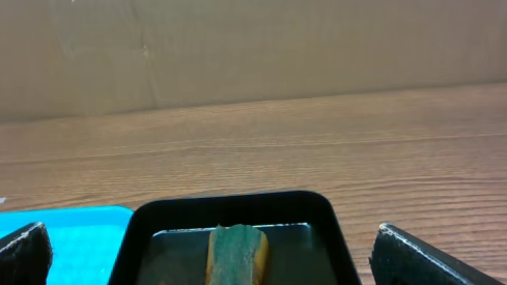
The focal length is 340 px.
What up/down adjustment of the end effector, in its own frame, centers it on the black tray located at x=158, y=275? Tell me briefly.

Move the gripper 18.7 cm down.

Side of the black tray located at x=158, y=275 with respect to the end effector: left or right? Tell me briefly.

That's left.

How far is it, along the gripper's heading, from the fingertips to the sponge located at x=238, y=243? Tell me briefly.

Still 15.2 cm.

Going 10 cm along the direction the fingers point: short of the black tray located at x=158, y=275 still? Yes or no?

yes

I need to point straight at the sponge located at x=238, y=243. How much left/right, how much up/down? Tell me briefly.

Slide 2.5 cm right and 15.2 cm down.

